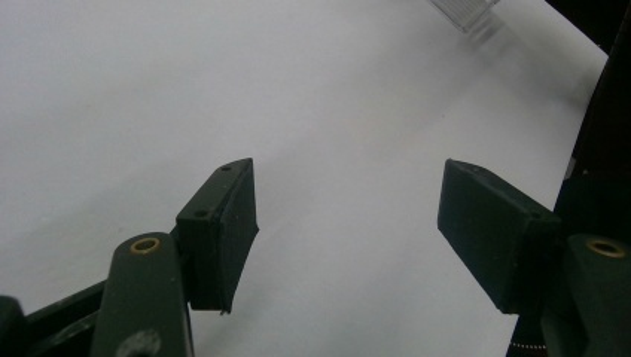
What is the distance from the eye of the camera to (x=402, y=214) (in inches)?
7.82

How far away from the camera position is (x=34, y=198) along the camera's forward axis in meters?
0.133

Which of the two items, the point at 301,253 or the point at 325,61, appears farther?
the point at 325,61

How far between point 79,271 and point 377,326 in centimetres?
13.5

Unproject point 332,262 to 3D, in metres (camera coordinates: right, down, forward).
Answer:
(0.009, 0.044, 0.168)

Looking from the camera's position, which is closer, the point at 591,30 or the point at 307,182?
the point at 307,182

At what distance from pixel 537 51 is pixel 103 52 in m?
0.432

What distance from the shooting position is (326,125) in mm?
208

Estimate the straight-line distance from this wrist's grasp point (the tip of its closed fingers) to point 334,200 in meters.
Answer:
0.075

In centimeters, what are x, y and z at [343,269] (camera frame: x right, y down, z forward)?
(1.4, 4.8, 16.9)

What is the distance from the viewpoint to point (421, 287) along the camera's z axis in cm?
18.1

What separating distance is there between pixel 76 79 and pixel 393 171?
0.184m

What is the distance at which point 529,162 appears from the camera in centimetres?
27.1

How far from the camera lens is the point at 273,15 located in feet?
0.776

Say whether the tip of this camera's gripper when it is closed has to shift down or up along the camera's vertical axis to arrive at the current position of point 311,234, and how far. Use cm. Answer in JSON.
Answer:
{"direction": "down", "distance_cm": 2.7}

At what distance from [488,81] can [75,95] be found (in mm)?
323

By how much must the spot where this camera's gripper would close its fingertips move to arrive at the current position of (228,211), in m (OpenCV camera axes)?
(-0.030, 0.006, -0.037)

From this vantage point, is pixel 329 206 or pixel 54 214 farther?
pixel 329 206

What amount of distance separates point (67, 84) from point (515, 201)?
19.6 cm

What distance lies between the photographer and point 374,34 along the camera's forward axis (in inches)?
10.67

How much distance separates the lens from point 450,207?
0.338ft

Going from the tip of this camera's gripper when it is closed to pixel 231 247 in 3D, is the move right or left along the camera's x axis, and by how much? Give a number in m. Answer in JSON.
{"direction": "left", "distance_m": 0.030}

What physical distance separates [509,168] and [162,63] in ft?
0.856

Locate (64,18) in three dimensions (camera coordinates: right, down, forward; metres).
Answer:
(-0.136, -0.087, 0.174)

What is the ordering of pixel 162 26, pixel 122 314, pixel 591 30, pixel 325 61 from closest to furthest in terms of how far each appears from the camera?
pixel 122 314, pixel 162 26, pixel 325 61, pixel 591 30

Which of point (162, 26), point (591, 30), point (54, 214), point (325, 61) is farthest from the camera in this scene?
point (591, 30)

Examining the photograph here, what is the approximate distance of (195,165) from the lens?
164 millimetres
